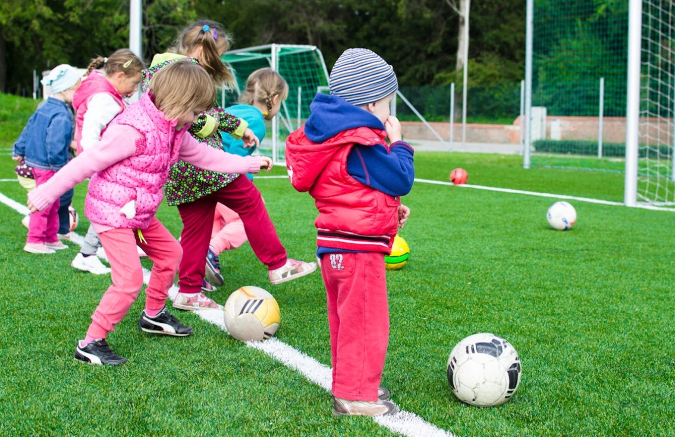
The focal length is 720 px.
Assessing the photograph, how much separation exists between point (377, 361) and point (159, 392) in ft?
3.40

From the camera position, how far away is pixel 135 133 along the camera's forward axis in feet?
11.9

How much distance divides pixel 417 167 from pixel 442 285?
12169mm

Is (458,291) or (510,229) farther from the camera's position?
(510,229)

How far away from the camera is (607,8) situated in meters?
28.8

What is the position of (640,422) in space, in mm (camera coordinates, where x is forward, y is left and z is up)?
(2977, -1251, -841)

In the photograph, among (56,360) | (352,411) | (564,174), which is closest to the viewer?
(352,411)

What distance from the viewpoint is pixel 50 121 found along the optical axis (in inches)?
261

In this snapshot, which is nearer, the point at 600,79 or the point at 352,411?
the point at 352,411

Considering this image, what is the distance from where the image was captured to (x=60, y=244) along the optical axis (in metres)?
6.93

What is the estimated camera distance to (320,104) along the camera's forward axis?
116 inches

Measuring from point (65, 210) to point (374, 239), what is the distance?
5.26m

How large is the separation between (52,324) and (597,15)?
25966 mm

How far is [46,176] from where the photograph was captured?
6773 mm

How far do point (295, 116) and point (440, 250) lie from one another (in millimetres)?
19926

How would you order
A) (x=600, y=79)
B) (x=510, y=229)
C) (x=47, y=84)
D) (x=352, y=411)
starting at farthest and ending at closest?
(x=600, y=79) → (x=510, y=229) → (x=47, y=84) → (x=352, y=411)

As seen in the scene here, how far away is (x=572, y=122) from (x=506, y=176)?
34.7 feet

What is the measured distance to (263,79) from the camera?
5.26 m

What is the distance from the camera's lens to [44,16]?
38.5 metres

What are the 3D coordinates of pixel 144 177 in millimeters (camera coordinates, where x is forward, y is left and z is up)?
(3711, 994, 211)

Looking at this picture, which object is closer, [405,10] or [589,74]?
[589,74]

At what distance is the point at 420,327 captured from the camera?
4.33 meters

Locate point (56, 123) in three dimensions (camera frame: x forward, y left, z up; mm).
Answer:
(6598, 2571, 870)
